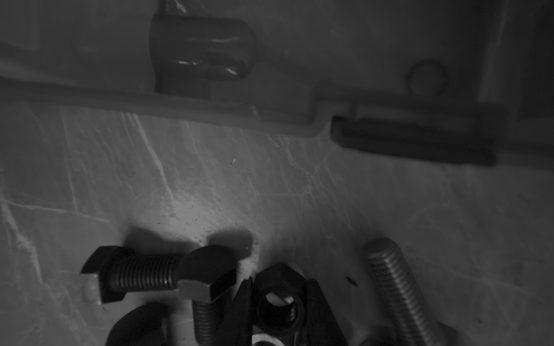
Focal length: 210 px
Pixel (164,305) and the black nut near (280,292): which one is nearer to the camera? the black nut near (280,292)
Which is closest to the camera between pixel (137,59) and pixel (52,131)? pixel (137,59)
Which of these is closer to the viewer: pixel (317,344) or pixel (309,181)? pixel (317,344)
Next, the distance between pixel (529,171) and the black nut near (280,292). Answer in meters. 0.110 m
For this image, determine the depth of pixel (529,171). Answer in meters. 0.084 m
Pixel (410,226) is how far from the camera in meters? 0.093 m
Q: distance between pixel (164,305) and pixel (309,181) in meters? 0.101 m
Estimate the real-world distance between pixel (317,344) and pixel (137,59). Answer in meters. 0.119 m
